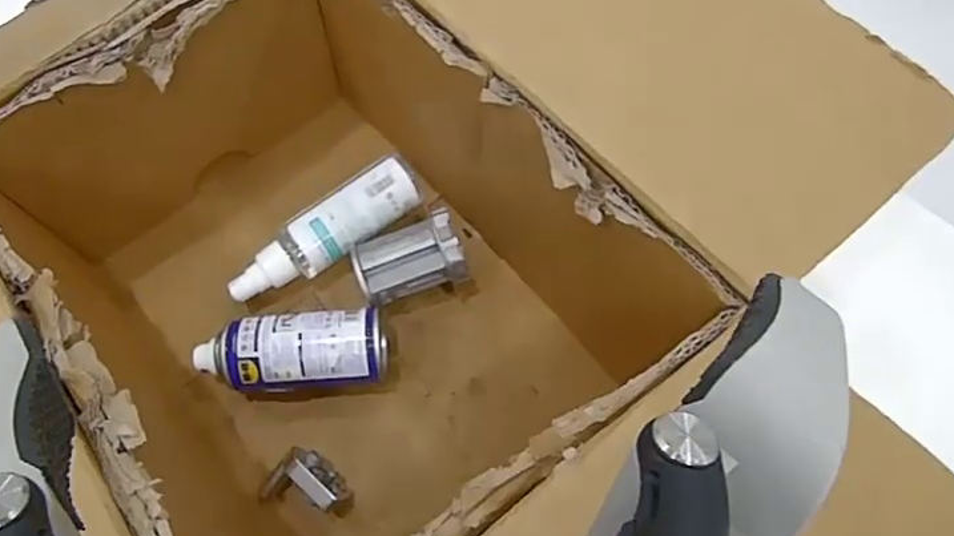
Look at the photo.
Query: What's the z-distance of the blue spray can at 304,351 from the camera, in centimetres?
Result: Around 37.0 centimetres
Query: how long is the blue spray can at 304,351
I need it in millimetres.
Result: Around 118 millimetres
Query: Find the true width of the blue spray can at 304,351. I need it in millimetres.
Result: Around 46 millimetres
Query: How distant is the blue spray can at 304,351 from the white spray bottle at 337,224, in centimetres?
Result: Around 8.4 centimetres
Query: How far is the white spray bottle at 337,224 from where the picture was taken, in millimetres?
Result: Around 405 millimetres
